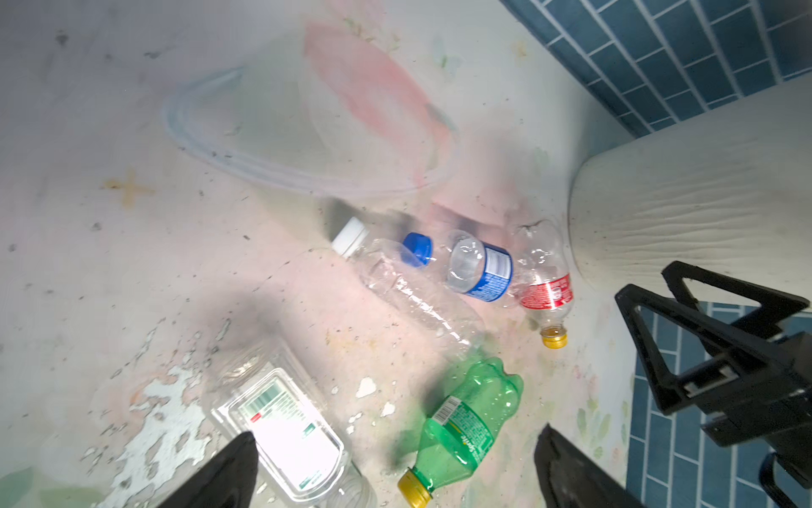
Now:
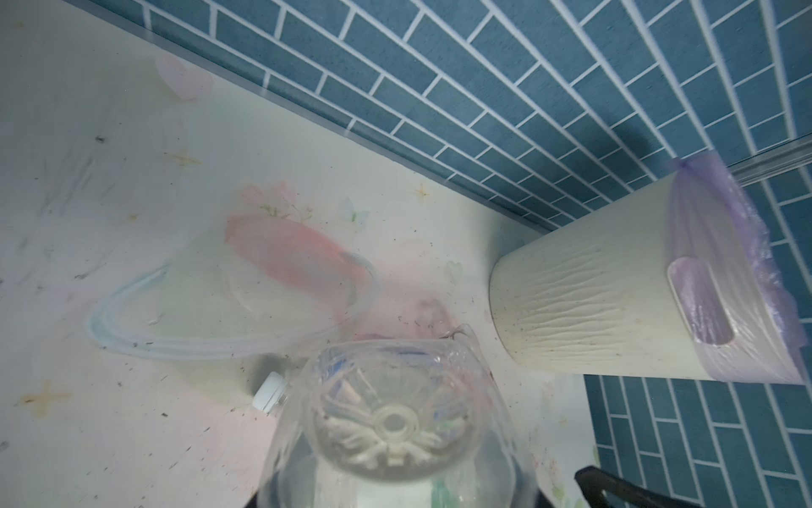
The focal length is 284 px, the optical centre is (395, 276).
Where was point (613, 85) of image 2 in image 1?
out of view
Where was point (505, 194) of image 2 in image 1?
[611, 79]
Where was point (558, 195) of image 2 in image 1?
[680, 87]
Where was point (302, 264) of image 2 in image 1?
[385, 107]
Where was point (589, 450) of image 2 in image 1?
[627, 376]
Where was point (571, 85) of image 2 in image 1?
out of view
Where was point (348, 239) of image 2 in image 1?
[434, 90]
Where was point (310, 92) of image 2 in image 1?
out of view
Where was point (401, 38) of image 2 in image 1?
out of view
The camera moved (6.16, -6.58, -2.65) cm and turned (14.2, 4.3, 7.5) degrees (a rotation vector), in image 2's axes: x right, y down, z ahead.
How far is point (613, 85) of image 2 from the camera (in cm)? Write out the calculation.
Match in image 1: out of view, so can't triangulate
Depth ≈ 38.7 cm
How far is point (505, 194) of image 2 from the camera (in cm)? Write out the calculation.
Match in image 1: (611, 79)
Lens distortion: small, but non-square pixels can throw off triangulation
Depth ≈ 62.2 cm
